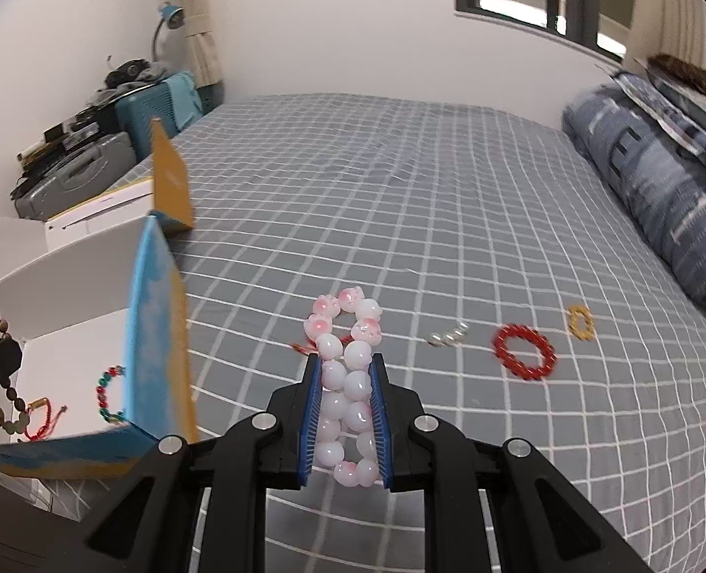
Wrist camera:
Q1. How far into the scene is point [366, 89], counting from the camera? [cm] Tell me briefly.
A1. 99.2 centimeters or so.

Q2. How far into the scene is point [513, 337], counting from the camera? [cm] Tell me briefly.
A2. 31.1 centimeters or so.

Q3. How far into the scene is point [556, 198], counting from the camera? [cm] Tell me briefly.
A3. 59.4 centimeters or so.

